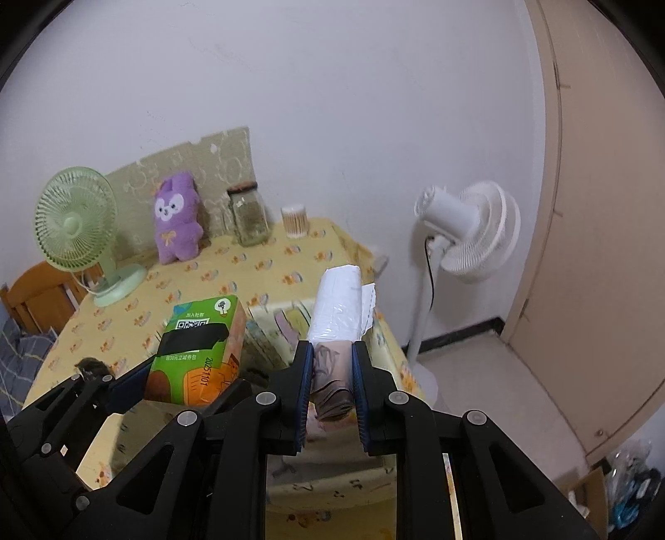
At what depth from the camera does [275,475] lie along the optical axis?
166 mm

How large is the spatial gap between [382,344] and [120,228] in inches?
31.19

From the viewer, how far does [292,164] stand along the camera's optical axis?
1.950 ft

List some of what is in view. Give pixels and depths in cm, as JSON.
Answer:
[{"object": "wrapped roll", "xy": [338, 305], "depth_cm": 13.6}]

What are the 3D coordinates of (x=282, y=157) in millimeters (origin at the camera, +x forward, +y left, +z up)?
(579, 120, 320)

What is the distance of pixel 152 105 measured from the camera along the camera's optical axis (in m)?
0.41

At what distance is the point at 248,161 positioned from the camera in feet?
1.86

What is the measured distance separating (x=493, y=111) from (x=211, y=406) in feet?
3.20

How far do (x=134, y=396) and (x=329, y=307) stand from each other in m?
0.12

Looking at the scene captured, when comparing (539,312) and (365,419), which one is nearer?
(365,419)

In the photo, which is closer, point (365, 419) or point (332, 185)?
point (365, 419)

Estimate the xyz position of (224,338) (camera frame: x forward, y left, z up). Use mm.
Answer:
(128, 57, -29)

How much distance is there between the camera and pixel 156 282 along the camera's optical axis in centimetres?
47.7

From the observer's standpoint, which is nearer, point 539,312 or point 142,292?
point 142,292

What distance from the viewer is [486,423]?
61 mm

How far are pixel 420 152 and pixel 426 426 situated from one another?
741 mm

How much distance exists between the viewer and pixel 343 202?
0.68 m

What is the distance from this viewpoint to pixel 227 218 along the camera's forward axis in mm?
633
